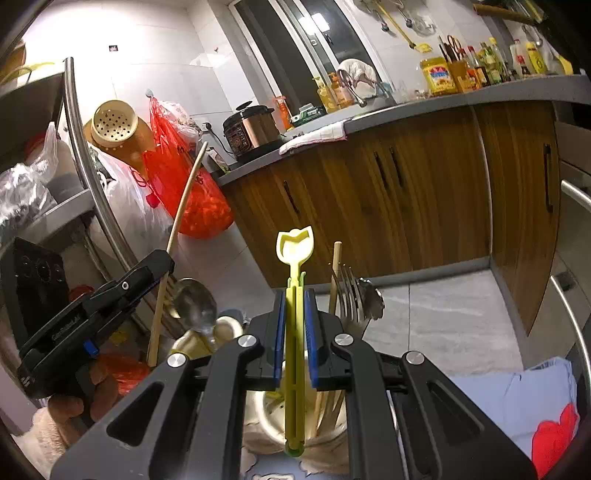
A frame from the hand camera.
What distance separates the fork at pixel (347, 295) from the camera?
about 13.7 centimetres
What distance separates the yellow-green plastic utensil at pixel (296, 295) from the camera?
about 11.9 centimetres
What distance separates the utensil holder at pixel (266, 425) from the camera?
about 12.2 centimetres
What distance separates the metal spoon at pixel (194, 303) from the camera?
about 17.9 centimetres
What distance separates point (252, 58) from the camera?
about 125.1 centimetres
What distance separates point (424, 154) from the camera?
about 68.6 centimetres
